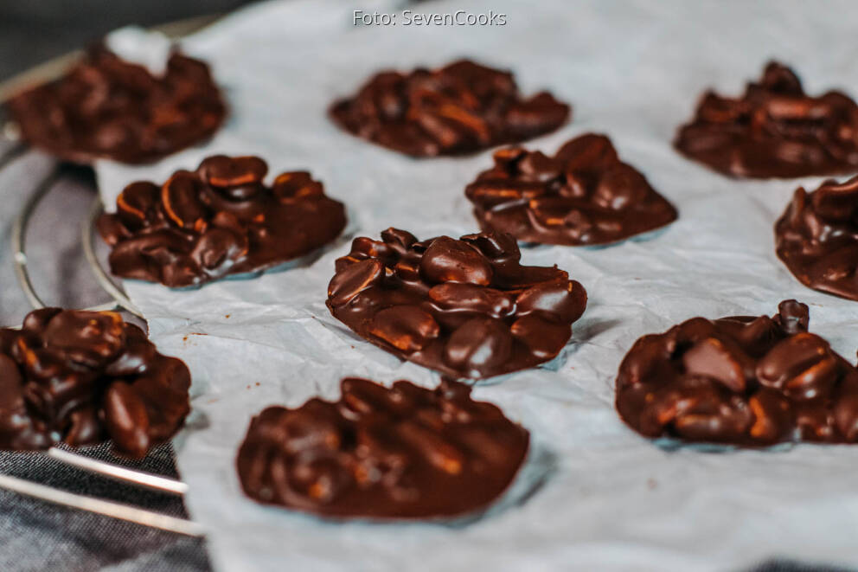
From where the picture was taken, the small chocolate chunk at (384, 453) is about 23.6 centimeters away.
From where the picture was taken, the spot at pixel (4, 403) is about 25.0 centimeters away.
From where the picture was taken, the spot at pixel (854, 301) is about 29.5 centimeters away.
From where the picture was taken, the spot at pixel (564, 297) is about 28.0 centimeters away.
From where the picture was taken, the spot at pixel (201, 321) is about 29.6 centimeters away.
